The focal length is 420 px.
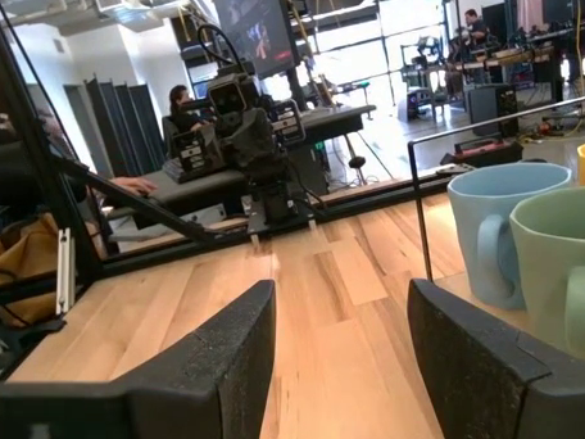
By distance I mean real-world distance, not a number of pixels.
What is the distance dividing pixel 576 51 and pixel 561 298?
171.42 inches

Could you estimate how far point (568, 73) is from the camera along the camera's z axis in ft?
12.078

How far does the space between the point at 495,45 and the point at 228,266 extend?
14.171ft

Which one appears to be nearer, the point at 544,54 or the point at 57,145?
the point at 57,145

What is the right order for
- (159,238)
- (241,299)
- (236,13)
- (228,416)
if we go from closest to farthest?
(228,416) → (241,299) → (159,238) → (236,13)

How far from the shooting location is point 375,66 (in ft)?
14.302

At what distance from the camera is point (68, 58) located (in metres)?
4.334

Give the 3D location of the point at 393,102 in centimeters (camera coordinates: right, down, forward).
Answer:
(108.2, -125.8, 439.5)

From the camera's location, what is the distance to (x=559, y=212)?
0.265 metres

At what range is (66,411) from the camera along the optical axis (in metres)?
0.035

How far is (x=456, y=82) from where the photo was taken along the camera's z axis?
13.825ft

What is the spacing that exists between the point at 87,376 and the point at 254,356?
1.546 feet

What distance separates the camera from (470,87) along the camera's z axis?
13.193ft

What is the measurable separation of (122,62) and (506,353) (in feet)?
16.492

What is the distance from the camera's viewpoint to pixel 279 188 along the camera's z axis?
75.6 centimetres

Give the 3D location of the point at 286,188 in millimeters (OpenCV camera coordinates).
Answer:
(-10, -58, 762)

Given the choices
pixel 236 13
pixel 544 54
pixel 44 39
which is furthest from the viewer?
pixel 44 39

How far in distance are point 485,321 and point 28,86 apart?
81.1cm

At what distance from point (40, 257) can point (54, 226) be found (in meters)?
0.103

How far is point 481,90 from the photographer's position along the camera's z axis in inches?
151.45

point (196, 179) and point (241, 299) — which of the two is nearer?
point (241, 299)

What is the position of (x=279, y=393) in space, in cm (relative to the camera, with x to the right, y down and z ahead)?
(-1.2, 15.4, 36.4)

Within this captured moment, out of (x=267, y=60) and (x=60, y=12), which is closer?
(x=267, y=60)
